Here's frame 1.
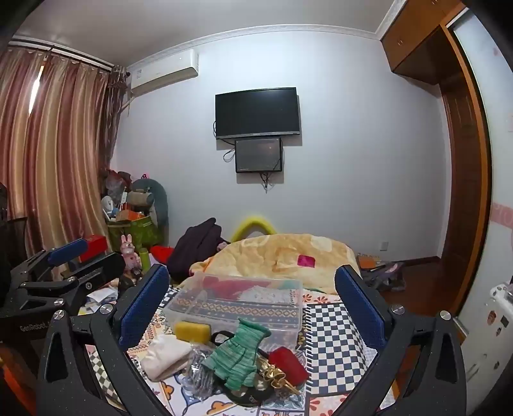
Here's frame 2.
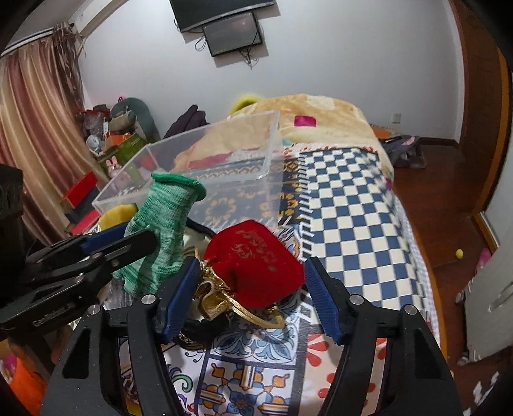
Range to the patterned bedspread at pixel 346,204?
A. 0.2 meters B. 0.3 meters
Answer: A
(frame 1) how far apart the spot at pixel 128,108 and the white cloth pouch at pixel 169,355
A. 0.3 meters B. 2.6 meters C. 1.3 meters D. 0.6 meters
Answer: B
